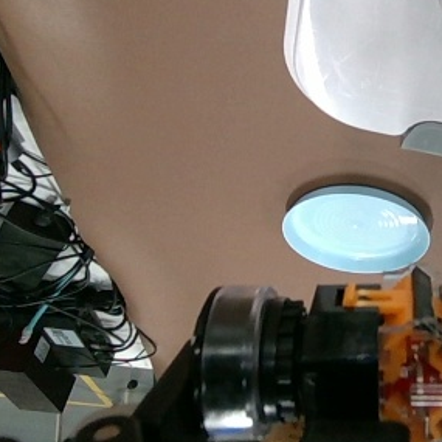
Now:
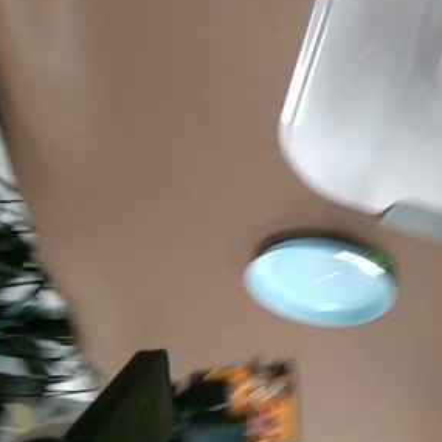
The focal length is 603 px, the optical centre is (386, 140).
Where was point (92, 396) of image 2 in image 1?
[150, 364]
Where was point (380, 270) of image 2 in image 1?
[411, 212]
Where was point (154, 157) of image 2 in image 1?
[173, 115]
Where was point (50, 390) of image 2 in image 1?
[113, 358]
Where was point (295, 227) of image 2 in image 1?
[320, 176]
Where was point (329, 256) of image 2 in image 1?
[358, 203]
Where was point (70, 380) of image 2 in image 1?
[130, 348]
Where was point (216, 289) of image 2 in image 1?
[254, 246]
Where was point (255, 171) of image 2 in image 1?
[275, 119]
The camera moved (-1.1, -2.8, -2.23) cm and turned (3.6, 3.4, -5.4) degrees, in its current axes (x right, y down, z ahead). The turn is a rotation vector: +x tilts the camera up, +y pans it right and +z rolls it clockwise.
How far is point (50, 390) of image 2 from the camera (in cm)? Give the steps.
In image 1: (113, 358)
Lens distortion: too large to triangulate
Depth: about 112.2 cm
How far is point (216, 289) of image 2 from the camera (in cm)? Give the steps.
In image 1: (254, 246)
Lens distortion: small
Corrected for the turn = (254, 246) rotated by (-3.6, -3.4, 5.4) degrees = (203, 272)
Disparity in y = 272 - 289 = -17 px
Pixels from centre = 272 - 140 = 132 px
Depth = (focal length * move down - pixels from centre * move ahead) / disparity = (603 * (-2.8) - 132 * (-2.23)) / (-17) = (-1688.4 - (-294.36)) / (-17) = -1394.04 / (-17) = 82.0 cm
